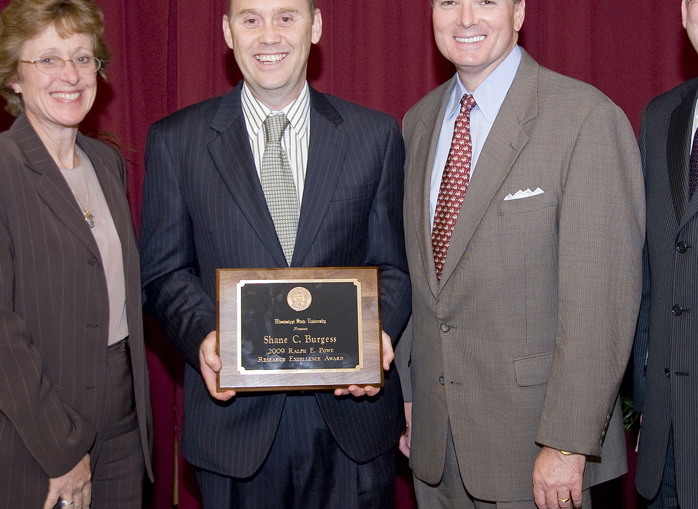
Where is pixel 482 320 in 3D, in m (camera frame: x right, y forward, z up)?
(0.35, 2.14, -0.17)

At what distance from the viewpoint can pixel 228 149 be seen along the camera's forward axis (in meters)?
2.30

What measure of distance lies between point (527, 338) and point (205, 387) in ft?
2.92

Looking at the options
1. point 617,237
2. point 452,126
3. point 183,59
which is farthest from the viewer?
point 183,59

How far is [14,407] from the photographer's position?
2.09 m

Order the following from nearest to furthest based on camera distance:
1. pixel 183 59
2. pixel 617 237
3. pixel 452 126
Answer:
pixel 617 237
pixel 452 126
pixel 183 59

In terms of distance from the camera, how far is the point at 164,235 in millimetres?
2344

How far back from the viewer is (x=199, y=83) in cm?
328

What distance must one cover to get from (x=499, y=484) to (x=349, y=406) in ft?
1.50

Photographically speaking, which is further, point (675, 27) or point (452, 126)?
point (675, 27)

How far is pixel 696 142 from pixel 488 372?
0.81 m

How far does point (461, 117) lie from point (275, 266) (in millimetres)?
667

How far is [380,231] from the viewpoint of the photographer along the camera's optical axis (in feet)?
7.84

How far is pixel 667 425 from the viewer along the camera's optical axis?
209 centimetres

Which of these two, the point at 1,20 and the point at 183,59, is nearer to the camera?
the point at 1,20

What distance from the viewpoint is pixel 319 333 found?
2.10 m

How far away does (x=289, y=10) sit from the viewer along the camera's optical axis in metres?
2.34

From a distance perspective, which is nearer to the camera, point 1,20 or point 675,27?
point 1,20

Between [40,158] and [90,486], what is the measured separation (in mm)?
874

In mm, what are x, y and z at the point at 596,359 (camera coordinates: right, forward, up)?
(610, 1983, -257)

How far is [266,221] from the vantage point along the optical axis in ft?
7.30

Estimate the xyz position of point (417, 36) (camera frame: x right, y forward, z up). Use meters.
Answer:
(0.29, 3.42, 0.90)

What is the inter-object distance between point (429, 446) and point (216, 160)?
99 centimetres
